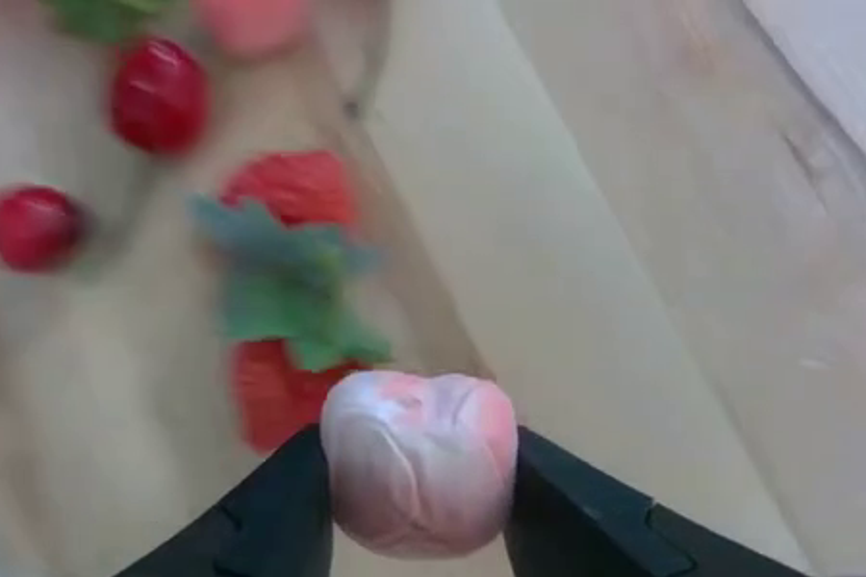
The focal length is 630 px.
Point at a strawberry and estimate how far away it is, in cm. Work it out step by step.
Pixel: (293, 181)
Opposite edges: (226, 185), (351, 189)
Span in the image = √((351 - 226)² + (189 - 185)²) = 125 px
True span ≈ 2.7 cm
Distance = focal length · true span / span in the image = 630 · 2.7 / 125 = 13.6 cm
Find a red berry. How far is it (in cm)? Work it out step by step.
Pixel: (162, 95)
Opposite edges: (110, 96), (208, 96)
Span in the image = 208 - 110 = 98 px
True span ≈ 2.3 cm
Distance = focal length · true span / span in the image = 630 · 2.3 / 98 = 14.8 cm
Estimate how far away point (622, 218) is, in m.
0.152
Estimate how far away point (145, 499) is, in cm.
15.6
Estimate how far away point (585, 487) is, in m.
0.079
